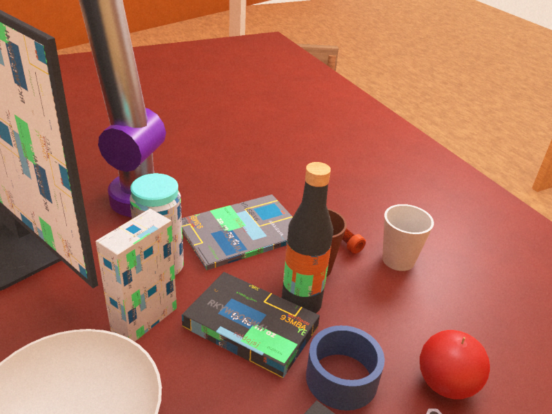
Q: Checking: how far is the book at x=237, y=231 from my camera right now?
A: 91.5 centimetres.
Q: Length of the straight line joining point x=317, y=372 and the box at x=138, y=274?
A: It's about 24.8 centimetres.
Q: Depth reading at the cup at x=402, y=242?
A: Roughly 83.5 centimetres.
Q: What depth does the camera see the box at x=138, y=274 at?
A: Maybe 67.8 centimetres.
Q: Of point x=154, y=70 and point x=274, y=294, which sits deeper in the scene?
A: The farther one is point x=154, y=70.
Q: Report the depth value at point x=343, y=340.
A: About 71.7 centimetres from the camera.
